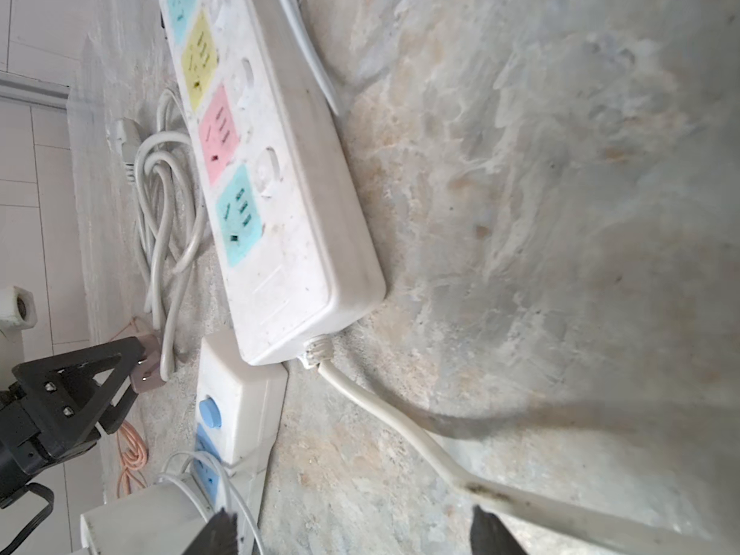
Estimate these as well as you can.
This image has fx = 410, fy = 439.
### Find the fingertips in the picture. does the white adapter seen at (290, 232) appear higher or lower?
higher

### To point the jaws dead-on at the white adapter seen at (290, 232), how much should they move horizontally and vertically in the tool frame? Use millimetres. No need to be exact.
left by 22, up by 40

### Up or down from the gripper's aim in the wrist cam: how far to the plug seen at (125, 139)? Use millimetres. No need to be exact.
up by 50

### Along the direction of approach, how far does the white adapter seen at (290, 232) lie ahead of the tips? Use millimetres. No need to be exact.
91

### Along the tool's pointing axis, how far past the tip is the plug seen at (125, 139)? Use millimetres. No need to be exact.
306

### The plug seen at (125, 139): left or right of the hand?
left

